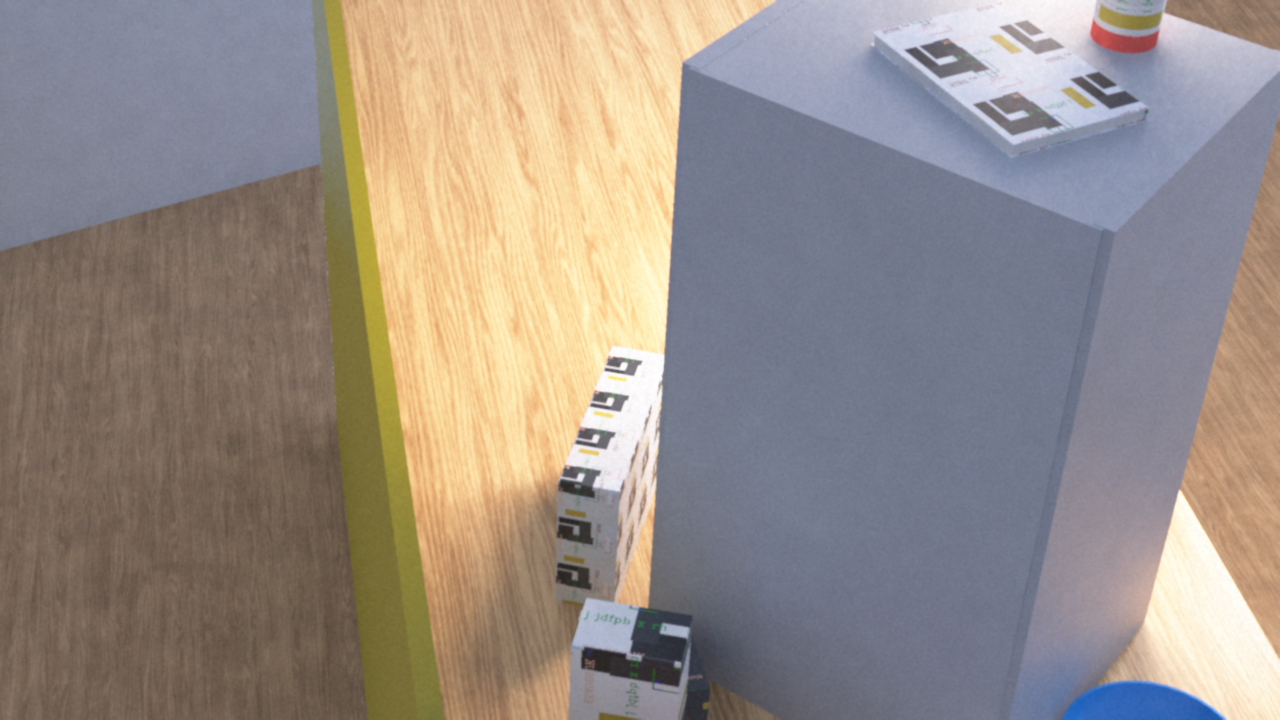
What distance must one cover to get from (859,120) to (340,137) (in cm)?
93.3

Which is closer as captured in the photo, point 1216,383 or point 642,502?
point 642,502

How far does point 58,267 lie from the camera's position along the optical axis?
3876 millimetres

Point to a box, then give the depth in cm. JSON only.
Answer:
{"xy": [609, 479], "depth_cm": 190.6}

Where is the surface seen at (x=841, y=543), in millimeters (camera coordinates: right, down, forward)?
(167, 152, 1727)

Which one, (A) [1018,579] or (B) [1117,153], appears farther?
(A) [1018,579]

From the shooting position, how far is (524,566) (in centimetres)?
203.1

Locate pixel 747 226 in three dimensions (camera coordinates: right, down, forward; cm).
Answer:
(8.4, -10.4, 161.8)

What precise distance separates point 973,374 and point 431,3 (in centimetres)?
157.8

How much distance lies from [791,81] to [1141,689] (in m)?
0.69

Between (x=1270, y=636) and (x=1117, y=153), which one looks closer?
(x=1117, y=153)

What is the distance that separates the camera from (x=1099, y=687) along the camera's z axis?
1.89 m

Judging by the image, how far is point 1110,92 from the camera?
1.55 metres

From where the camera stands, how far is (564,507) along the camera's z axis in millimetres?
1919

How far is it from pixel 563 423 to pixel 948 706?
617 mm

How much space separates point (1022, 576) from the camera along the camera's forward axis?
1.62 meters

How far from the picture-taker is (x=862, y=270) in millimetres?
1569

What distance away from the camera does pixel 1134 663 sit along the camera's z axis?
1.96 m
